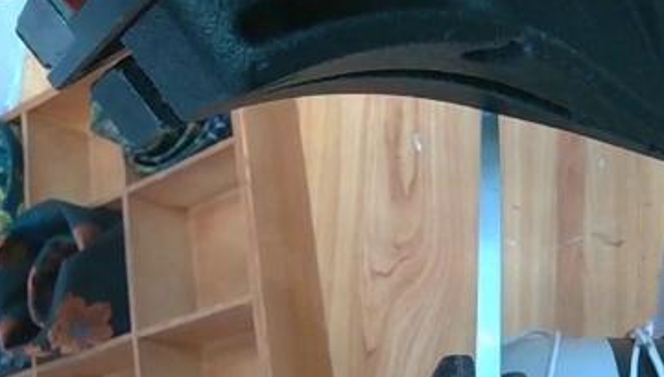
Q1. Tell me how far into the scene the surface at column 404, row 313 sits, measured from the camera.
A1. About 40.2 cm from the camera.

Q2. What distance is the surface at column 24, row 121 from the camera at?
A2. 55.2 cm, roughly.

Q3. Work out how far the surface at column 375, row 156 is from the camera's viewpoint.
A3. Around 43.9 cm.

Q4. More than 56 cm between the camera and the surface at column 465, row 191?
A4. no

